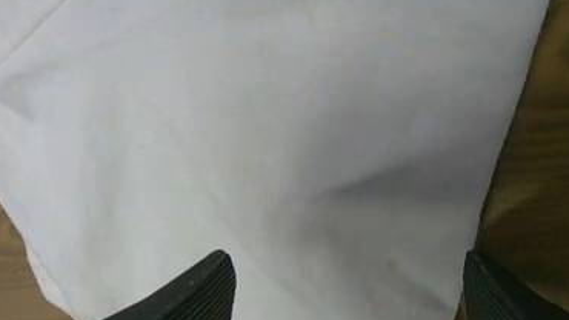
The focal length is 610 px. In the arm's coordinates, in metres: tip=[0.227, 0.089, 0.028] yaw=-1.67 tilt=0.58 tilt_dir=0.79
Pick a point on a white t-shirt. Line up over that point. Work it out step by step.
White t-shirt: at (240, 33)
Going straight down, the gripper lands at: (374, 230)
Gap right in the picture ≈ -0.035 m
Gap up in the picture ≈ 0.050 m
Picture right, in the arm's axes = (cos(yaw), sin(yaw)) = (cos(-1.67), sin(-1.67)) = (-0.099, -0.995)
Picture up, in the arm's axes = (-sin(yaw), cos(yaw)) = (0.995, -0.099)
Move = gap right · picture right + gap up · picture up = -0.035 · (-0.099, -0.995) + 0.050 · (0.995, -0.099) = (0.053, 0.030) m
Target = tip + move = (0.227, 0.089) + (0.053, 0.030) = (0.280, 0.119) m
Distance to move = √(0.053² + 0.030²) = 0.061 m
Lined up before the move (within 0.02 m)? 0.061 ≥ 0.02, so no
